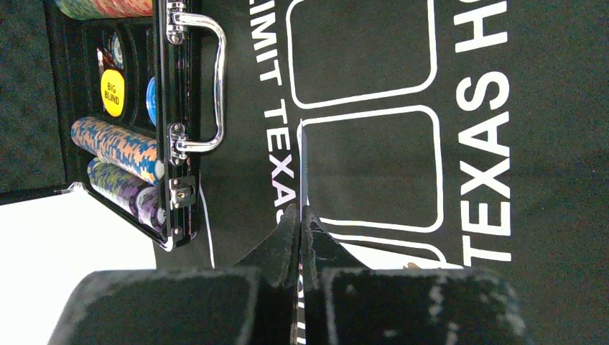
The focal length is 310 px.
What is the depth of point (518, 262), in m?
0.150
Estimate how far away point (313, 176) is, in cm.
21.5
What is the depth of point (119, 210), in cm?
32.9
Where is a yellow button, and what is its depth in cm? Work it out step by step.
Pixel: (113, 82)
Edge pixels: (112, 70), (112, 115)
Size in pixels = 115 - 70 = 45 px
Physical size ~ 4.9 cm
Distance from the camera = focal length * physical size / size in pixels = 310 * 4.9 / 45 = 33.8 cm
